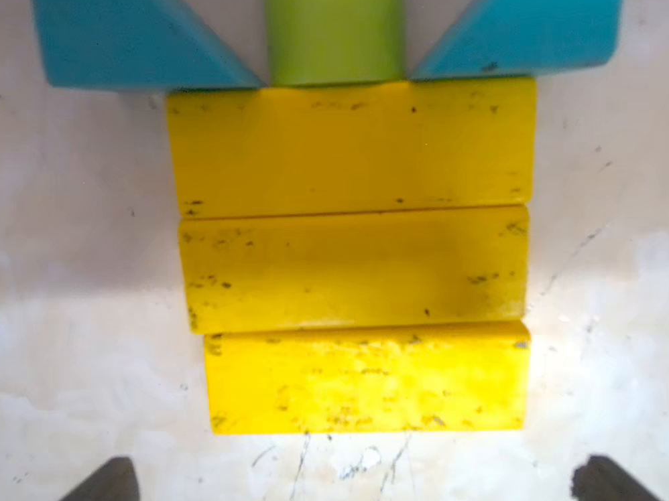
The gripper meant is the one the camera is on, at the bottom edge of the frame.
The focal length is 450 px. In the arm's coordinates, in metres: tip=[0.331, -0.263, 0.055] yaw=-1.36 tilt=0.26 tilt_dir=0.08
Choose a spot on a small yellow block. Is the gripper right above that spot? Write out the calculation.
Small yellow block: at (426, 376)
Going straight down, the gripper lands at: (351, 393)
Error right in the picture ≈ 0.020 m
Error up in the picture ≈ 0.005 m
Picture right, in the arm's axes = (cos(yaw), sin(yaw)) = (cos(-1.36), sin(-1.36)) = (0.209, -0.978)
Picture up, in the arm's axes = (-sin(yaw), cos(yaw)) = (0.978, 0.209)
Move = error right · picture right + error up · picture up = 0.020 · (0.209, -0.978) + 0.005 · (0.978, 0.209) = (0.009, -0.019) m
Target = tip + move = (0.331, -0.263) + (0.009, -0.019) = (0.340, -0.282) m
Distance to move = √(0.009² + (-0.019)²) = 0.021 m
Lined up (within 0.02 m)? 0.021 ≥ 0.02, so no
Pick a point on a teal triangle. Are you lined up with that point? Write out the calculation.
Teal triangle: at (123, 36)
Going straight down, the gripper lands at: (351, 393)
Error right in the picture ≈ -0.046 m
Error up in the picture ≈ 0.087 m
Picture right, in the arm's axes = (cos(yaw), sin(yaw)) = (cos(-1.36), sin(-1.36)) = (0.209, -0.978)
Picture up, in the arm's axes = (-sin(yaw), cos(yaw)) = (0.978, 0.209)
Move = error right · picture right + error up · picture up = -0.046 · (0.209, -0.978) + 0.087 · (0.978, 0.209) = (0.075, 0.063) m
Target = tip + move = (0.331, -0.263) + (0.075, 0.063) = (0.406, -0.200) m
Distance to move = √(0.075² + 0.063²) = 0.098 m
Lined up (within 0.02 m)? 0.098 ≥ 0.02, so no
